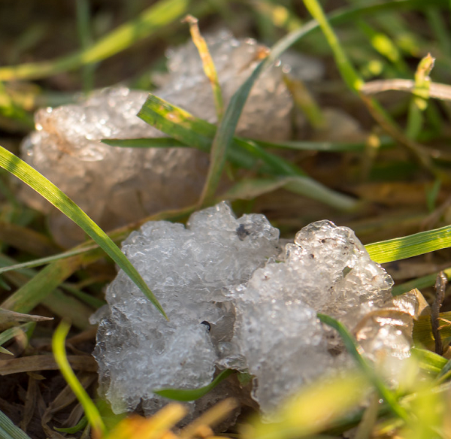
sensor-to-translucent ice crystal at (236,309) distance = 11.7 cm
the green grass blade at (236,152) distance from viewpoint = 14.6 cm
pixel (262,128) depth (from camera) = 15.8 cm
true distance pixel (262,128) to the green grass blade at (236,152) = 1.5 cm
pixel (303,95) depth estimate = 17.3 cm
depth to pixel (204,372) = 11.4 cm
depth at pixel (142,181) = 14.8 cm
